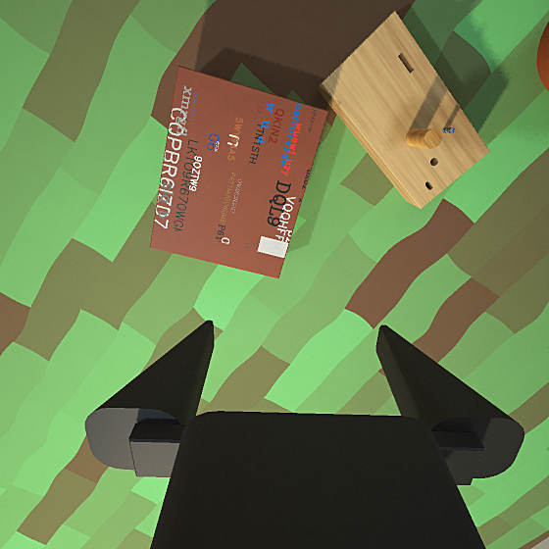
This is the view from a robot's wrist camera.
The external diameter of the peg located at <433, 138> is 14 millimeters.
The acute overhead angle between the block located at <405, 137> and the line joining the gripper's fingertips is 45 degrees.
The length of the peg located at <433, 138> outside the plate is 41 millimeters.
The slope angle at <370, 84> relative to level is 0 degrees.
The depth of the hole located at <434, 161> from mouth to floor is 10 millimeters.
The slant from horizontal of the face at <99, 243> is 0 degrees.
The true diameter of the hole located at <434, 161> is 7 millimeters.
